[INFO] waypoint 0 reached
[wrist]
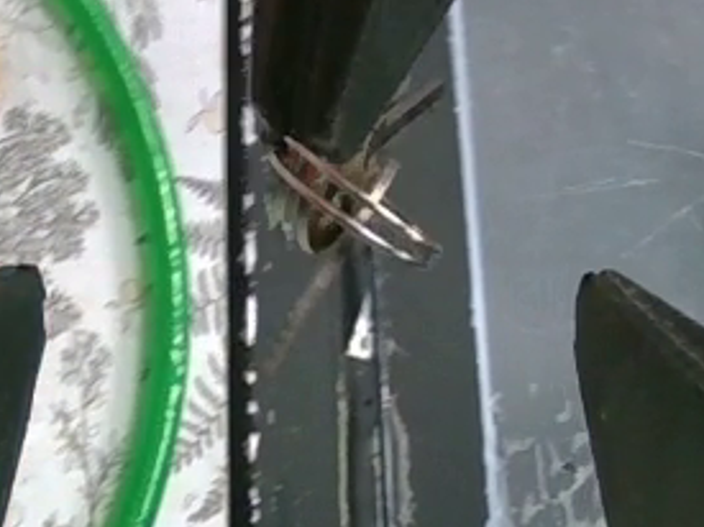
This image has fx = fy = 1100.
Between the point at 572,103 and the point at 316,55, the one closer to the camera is the point at 316,55.
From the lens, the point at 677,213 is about 0.611m away.
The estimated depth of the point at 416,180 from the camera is 0.455m.
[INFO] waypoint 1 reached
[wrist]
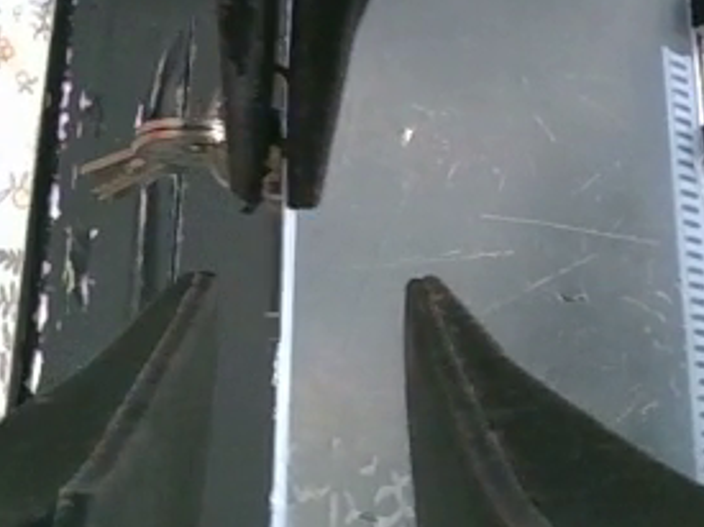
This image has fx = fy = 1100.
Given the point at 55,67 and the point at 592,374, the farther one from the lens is the point at 592,374.
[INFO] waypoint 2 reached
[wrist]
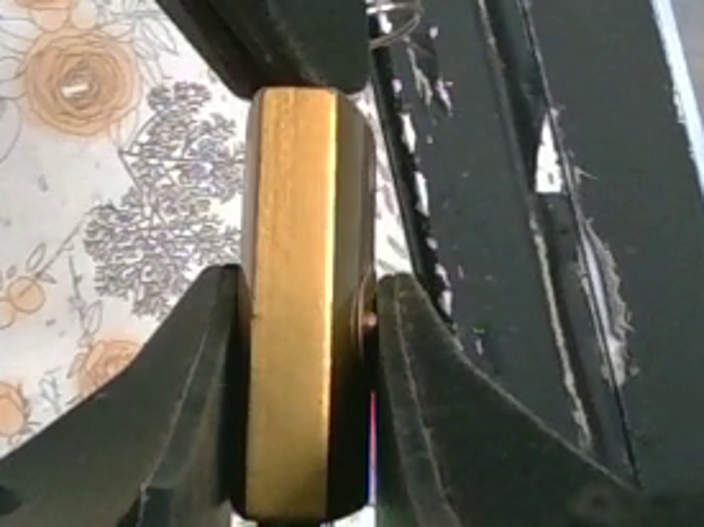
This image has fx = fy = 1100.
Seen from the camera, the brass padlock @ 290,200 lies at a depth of 0.115m.
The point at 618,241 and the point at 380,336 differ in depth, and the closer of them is the point at 380,336.
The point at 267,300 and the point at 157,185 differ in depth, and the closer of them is the point at 267,300.
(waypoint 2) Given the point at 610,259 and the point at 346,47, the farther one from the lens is the point at 610,259.
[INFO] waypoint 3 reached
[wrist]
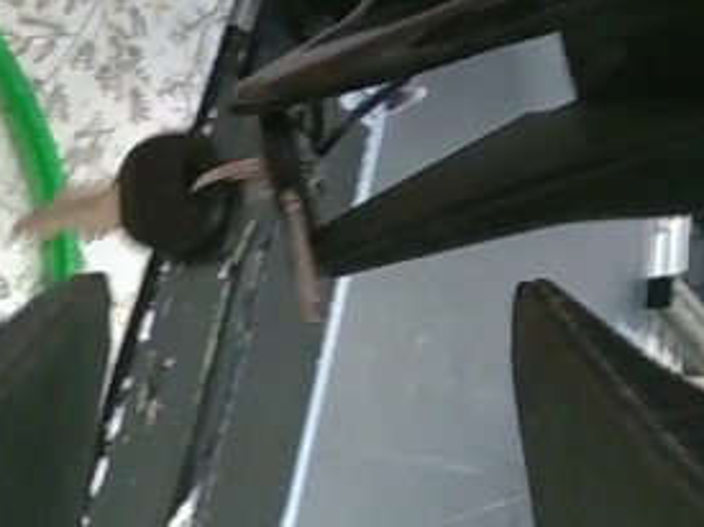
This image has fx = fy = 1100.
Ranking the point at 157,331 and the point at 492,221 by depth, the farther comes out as the point at 157,331.
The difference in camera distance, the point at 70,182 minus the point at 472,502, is -0.223m.
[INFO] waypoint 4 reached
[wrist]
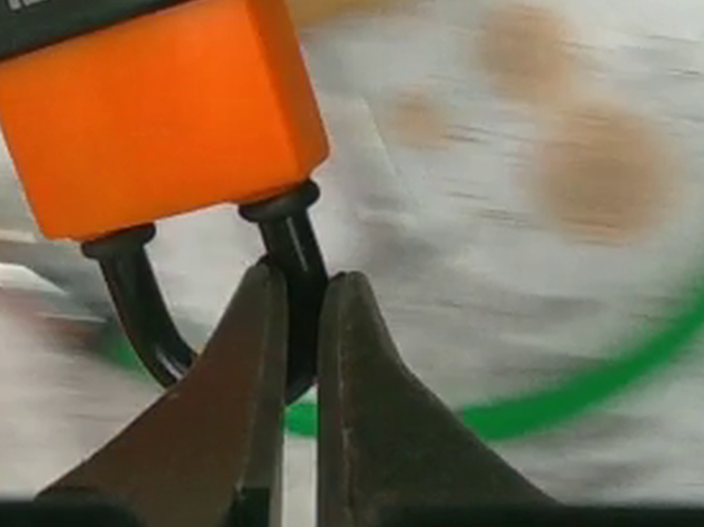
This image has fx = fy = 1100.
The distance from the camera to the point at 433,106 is 0.325m.
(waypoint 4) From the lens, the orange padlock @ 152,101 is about 0.131m away.
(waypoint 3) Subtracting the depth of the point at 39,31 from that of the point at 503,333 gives 0.285m.
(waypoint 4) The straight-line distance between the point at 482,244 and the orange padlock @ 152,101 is 0.213m.
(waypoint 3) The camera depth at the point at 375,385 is 0.640m.
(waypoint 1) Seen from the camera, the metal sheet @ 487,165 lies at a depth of 0.648m.
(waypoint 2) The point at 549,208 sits 0.434m from the camera.
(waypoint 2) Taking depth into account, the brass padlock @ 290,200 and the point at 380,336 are 0.017m apart.
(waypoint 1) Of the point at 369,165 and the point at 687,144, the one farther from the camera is the point at 687,144.
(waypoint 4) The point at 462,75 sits 0.319m from the camera.
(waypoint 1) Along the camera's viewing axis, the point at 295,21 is 0.144m out.
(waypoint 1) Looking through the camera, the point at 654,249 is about 0.746m away.
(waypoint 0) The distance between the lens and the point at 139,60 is 0.368m.
